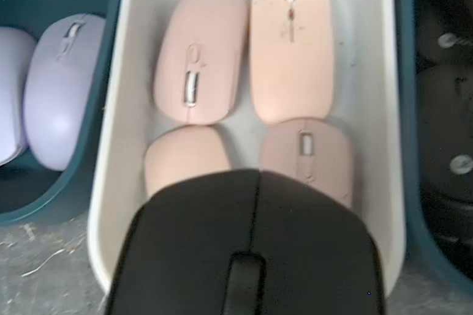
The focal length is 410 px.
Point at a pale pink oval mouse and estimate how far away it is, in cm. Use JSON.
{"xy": [198, 66], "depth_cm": 26.9}
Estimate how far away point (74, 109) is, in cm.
26.9
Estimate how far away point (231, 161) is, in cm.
28.3
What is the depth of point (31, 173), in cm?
29.8
